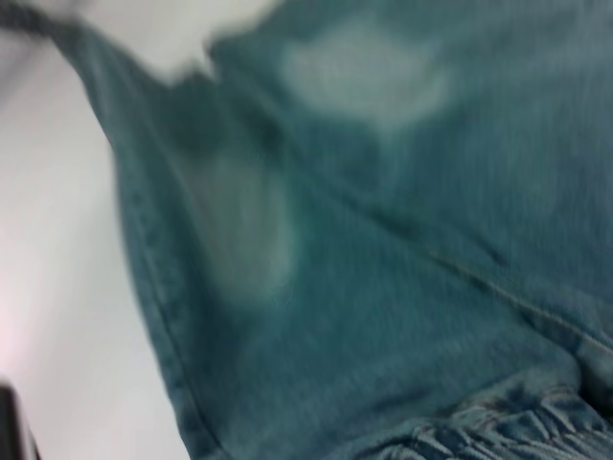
depth from camera for the spot at pixel x=4, y=323
Tell me briefly. From the lens, the spot at pixel x=4, y=323 is about 52 cm away.
What is the distance between the camera and the spot at pixel x=1, y=330? Tell me briefly. The spot at pixel x=1, y=330 appears at a camera distance of 52 cm.
